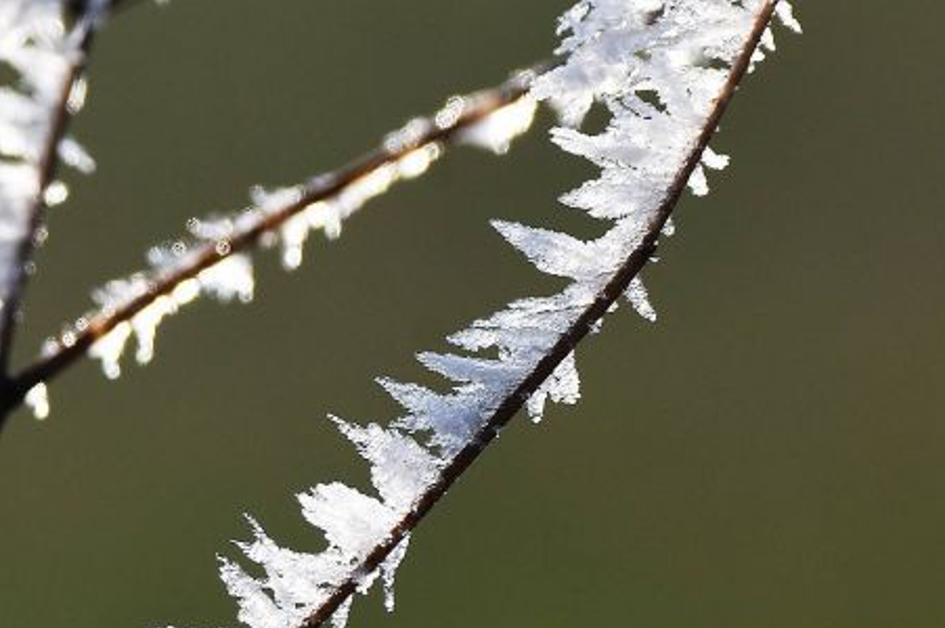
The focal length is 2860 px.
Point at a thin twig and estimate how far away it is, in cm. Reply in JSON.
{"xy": [273, 222], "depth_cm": 15.0}
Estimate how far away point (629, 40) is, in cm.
14.8
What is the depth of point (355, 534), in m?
0.15
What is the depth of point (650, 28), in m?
0.15
